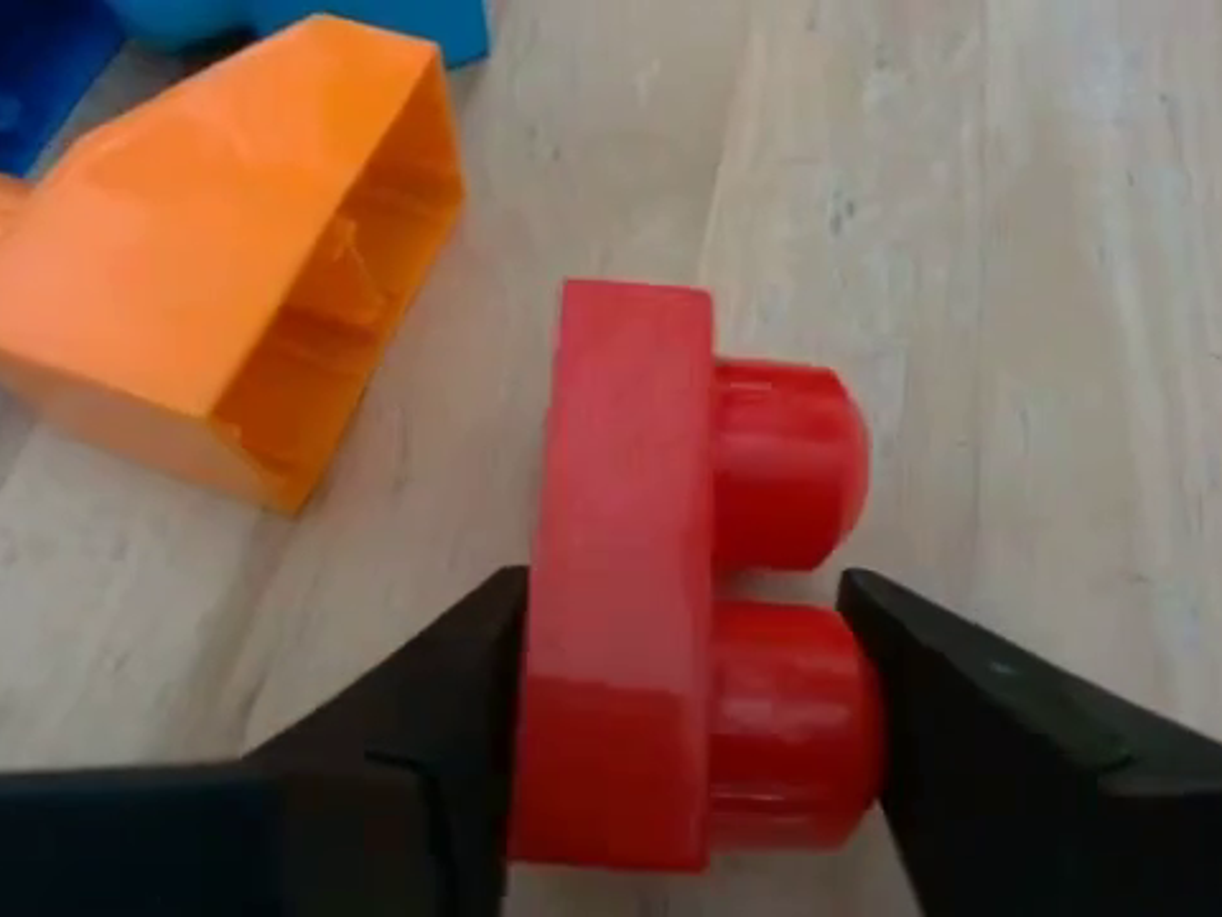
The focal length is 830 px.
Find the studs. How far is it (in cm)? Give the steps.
Location: (828, 727)
Edges: (795, 604), (795, 849)
Apparent size = 849 - 604 = 245 px
Actual size: about 2.6 cm
Depth = focal length * actual size / apparent size = 830 * 2.6 / 245 = 8.8 cm
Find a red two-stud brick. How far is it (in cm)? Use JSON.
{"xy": [660, 510], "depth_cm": 8.6}
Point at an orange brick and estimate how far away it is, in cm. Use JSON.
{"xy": [202, 255], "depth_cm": 9.5}
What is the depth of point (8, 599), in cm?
10.7
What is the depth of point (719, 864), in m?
0.098
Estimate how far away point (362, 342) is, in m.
0.115
